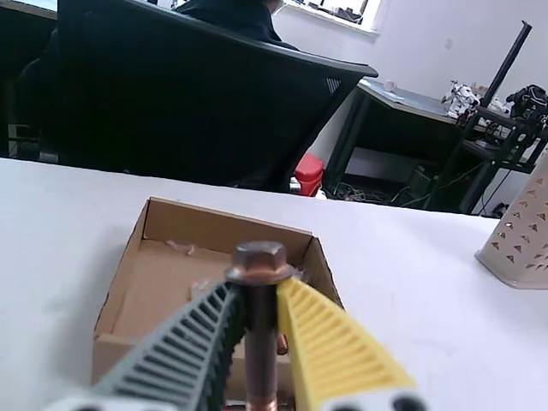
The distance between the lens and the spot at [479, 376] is 0.33 metres.
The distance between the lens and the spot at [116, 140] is 0.63 metres.
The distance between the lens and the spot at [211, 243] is 0.37 metres.
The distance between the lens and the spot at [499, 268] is 0.51 metres.
